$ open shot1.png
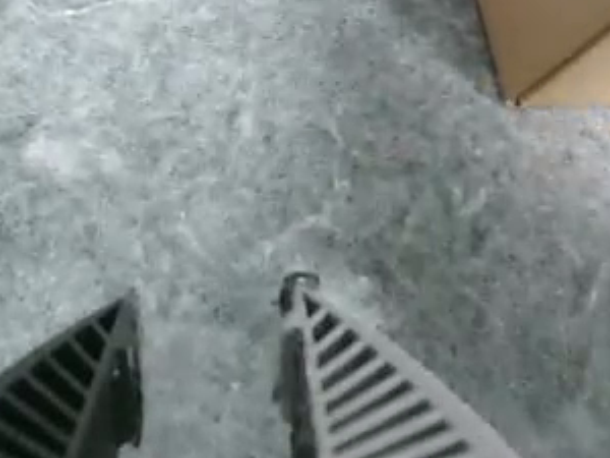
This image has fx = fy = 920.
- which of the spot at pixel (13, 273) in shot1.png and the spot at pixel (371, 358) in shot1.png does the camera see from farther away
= spot at pixel (13, 273) in shot1.png
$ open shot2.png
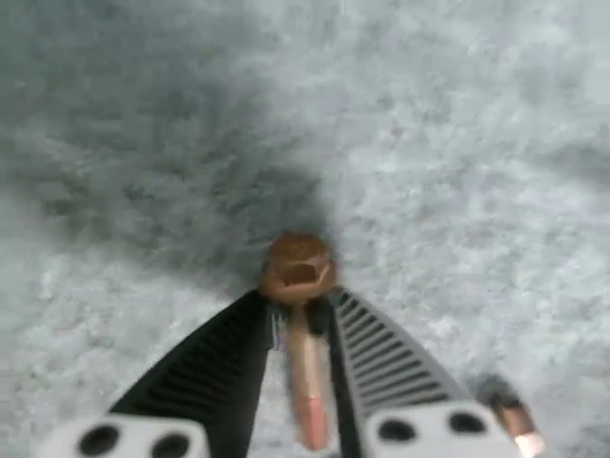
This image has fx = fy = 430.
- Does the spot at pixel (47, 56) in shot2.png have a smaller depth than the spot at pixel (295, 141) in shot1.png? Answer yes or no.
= yes
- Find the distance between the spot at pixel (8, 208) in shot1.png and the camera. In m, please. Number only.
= 0.188
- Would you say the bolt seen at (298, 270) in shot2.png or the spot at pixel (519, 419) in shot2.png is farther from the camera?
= spot at pixel (519, 419) in shot2.png
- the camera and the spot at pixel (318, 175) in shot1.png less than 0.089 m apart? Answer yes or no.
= no
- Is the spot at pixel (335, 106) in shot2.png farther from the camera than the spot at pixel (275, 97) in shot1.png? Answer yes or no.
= no
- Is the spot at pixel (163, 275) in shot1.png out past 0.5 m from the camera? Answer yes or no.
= no
